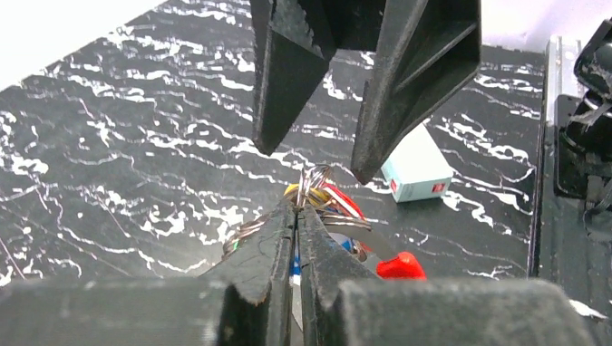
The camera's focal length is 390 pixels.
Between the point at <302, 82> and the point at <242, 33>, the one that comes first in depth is the point at <302, 82>.
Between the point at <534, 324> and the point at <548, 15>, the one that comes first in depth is the point at <534, 324>.
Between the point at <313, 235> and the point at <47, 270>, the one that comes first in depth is the point at <313, 235>.
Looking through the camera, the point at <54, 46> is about 619 mm away.
